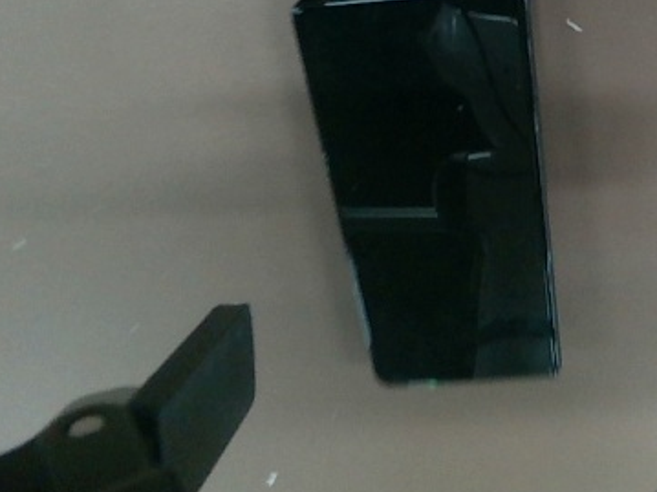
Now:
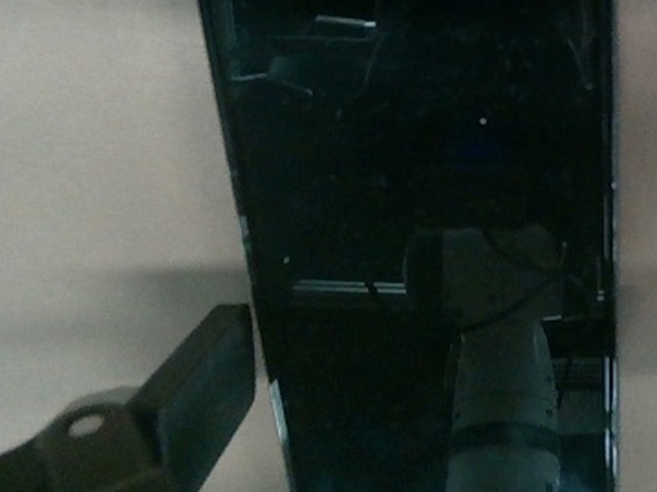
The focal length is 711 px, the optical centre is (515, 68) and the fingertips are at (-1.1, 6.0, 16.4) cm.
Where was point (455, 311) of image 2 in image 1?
[477, 227]
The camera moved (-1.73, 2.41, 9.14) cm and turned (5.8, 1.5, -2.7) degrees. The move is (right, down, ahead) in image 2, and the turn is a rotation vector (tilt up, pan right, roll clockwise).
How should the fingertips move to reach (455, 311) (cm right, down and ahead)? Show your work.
In image 1: (477, 227)
Lens distortion: small
With the camera's turn undone = (477, 227) rotated by (-5.8, -1.5, 2.7) degrees = (448, 302)
Parallax in y = 302 − 311 = -9 px, too small to triangulate
Estimated depth ≈ 13.4 cm
Right of the camera = (x − centre x) × depth ÷ focal length = (455 − 515) × 13.4 ÷ 711 = -1.1 cm
Down from the camera = (y − centre y) × depth ÷ focal length = (311 − 68) × 13.4 ÷ 711 = 4.6 cm
From the fingertips = (right, down, depth) − fingertips = (-1.1, 4.6, 13.4) − (-1.1, 6.0, 16.4) = (0.0, -1.4, -3.0) cm
Between the fingers? maybe
